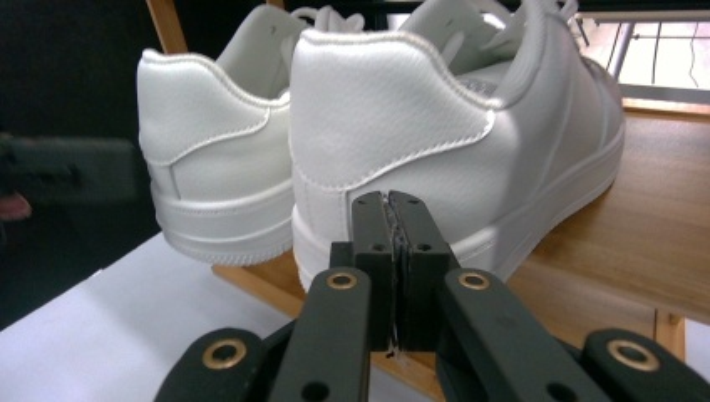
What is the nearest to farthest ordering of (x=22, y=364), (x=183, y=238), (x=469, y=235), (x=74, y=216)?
(x=469, y=235) < (x=183, y=238) < (x=22, y=364) < (x=74, y=216)

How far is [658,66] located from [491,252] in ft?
6.703

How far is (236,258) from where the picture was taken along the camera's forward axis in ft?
0.695

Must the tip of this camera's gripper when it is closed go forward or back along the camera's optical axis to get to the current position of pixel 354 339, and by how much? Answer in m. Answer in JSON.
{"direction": "back", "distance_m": 0.059}

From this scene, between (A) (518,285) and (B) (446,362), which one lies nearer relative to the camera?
(B) (446,362)

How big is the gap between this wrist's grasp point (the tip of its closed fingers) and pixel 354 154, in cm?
2.4

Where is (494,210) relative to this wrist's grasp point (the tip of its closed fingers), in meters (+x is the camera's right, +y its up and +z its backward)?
(0.044, 0.003, -0.025)

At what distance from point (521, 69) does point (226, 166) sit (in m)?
0.142

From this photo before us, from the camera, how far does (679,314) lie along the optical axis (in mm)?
149

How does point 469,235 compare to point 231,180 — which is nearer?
point 469,235

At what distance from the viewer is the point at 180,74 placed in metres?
0.170

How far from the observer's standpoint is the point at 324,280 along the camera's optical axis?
68 millimetres

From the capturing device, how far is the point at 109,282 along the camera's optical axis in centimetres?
47.5

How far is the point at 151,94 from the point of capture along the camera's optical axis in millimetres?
177

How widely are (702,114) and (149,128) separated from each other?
37.5 centimetres

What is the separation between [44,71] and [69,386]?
1072mm

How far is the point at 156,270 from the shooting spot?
1.576 ft

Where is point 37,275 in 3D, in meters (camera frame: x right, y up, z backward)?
(-0.995, -0.236, -1.135)

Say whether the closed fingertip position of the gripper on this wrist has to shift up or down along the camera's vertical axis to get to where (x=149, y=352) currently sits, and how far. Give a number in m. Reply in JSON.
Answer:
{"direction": "down", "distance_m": 0.152}

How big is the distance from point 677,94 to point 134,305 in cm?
190.8

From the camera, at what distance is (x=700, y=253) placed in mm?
166

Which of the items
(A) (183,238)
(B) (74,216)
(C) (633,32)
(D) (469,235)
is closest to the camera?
(D) (469,235)

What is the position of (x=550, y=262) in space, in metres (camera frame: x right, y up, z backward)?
(0.094, -0.030, -0.174)

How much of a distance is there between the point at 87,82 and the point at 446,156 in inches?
53.92

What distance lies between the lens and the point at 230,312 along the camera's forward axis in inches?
16.06

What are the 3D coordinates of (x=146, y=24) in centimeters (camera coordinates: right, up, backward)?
(-68.2, 57.9, -118.6)

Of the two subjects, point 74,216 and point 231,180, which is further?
point 74,216
